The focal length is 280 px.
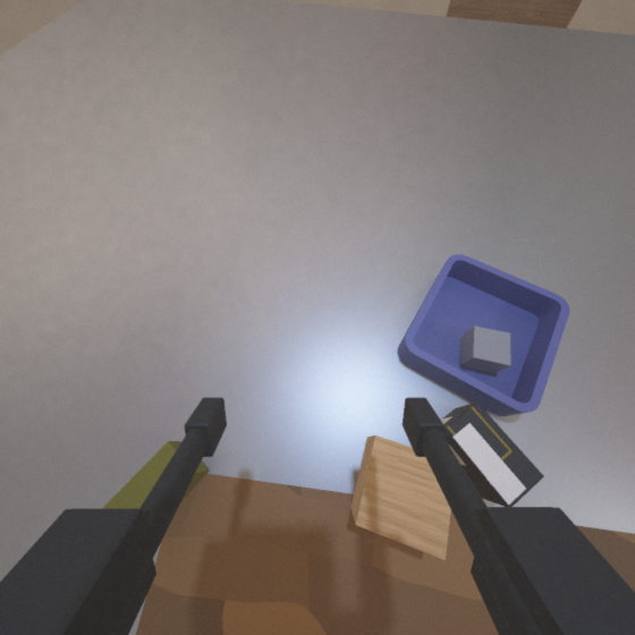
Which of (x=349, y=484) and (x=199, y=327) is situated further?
(x=199, y=327)

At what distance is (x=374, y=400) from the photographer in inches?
10.45

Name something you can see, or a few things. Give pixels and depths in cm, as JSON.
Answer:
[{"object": "tray", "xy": [489, 308], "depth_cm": 29.5}, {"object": "cube", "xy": [400, 497], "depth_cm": 18.5}, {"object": "block", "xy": [485, 349], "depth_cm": 24.6}, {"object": "box", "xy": [489, 456], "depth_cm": 20.1}]

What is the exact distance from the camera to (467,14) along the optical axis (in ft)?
3.407

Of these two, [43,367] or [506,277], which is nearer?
[506,277]

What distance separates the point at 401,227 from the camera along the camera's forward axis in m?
0.350

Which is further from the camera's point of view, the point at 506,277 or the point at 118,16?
the point at 118,16

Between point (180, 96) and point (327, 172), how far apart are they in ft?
1.089

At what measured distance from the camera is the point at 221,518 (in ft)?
0.763

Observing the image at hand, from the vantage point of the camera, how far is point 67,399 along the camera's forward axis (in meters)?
0.282

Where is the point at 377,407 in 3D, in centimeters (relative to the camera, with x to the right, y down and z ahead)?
(5.6, 8.5, 26.3)

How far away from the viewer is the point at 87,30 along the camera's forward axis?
2.061 ft

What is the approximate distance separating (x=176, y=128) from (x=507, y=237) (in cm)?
52.1

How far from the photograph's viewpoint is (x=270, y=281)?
0.327 m

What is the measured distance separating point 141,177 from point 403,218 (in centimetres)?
38.3

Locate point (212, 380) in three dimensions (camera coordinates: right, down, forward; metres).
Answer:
(-0.106, 0.063, 0.282)

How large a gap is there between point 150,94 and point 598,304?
0.742m

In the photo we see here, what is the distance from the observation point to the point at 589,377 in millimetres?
264
